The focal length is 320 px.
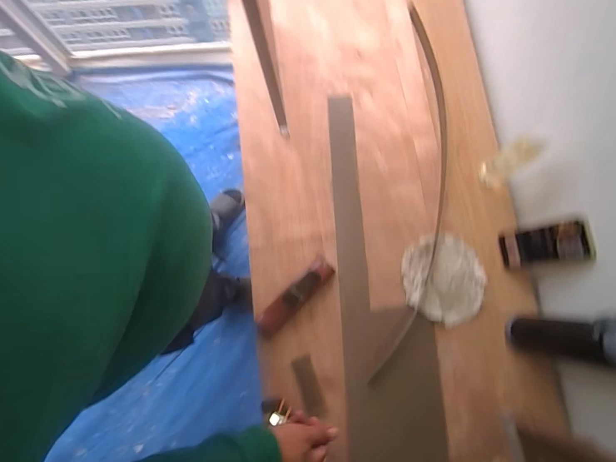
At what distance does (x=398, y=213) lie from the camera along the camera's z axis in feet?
2.381

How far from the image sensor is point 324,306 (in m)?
0.681

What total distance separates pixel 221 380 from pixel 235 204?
2.230ft

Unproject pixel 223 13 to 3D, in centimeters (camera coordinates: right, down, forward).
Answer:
(-21.6, -55.5, 82.9)

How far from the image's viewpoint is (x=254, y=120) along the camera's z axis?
0.766 meters

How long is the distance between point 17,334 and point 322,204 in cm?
57.4

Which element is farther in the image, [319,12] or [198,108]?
[198,108]

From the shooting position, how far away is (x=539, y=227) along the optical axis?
0.647 metres

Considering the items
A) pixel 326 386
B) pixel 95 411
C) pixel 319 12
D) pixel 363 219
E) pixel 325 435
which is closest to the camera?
pixel 325 435

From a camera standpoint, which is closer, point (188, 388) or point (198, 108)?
point (188, 388)

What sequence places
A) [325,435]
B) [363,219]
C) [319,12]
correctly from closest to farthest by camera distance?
[325,435]
[363,219]
[319,12]

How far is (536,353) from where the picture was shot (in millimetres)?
615

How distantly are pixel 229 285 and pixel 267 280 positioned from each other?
0.635m

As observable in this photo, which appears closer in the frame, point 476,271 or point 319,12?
point 476,271

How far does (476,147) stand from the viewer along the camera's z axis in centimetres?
83.0

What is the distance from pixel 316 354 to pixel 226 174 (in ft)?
3.154

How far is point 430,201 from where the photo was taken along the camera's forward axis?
2.367 feet

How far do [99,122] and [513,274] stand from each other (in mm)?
769

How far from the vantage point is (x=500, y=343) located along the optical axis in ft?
2.167

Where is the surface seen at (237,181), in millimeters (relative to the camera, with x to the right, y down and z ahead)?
(-304, -213, 1396)

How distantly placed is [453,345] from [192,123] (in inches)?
52.70

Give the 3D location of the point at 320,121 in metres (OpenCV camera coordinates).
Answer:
(0.030, -0.264, 0.781)

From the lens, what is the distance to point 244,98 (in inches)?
30.65
